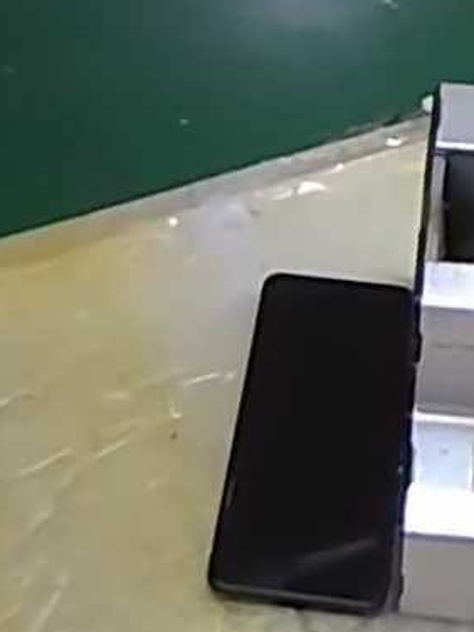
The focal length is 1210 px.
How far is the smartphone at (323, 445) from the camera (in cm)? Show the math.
Edge pixels: (341, 280), (299, 608)
True span parallel to the image plane ≈ 15.1 cm
Span in the image = √((341 - 299)² + (608 - 280)²) = 331 px
Distance from the camera = focal length · true span / span in the image = 1210 · 15.1 / 331 = 55.2 cm
